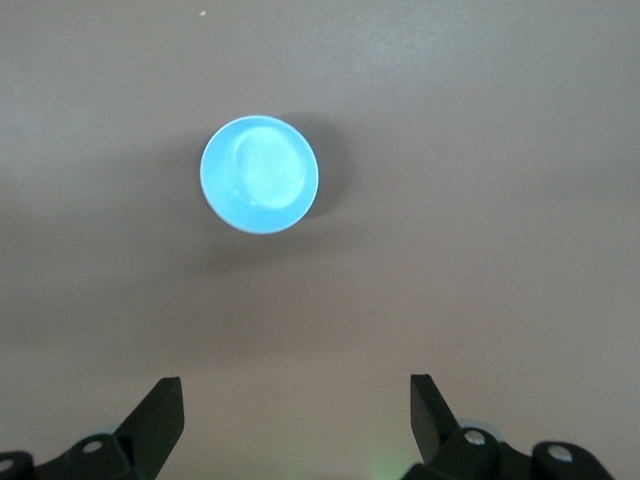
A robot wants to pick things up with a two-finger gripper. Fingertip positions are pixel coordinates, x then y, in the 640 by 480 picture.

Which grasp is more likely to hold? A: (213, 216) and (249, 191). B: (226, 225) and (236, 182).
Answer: A

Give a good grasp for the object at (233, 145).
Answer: [[212, 126], [239, 150]]

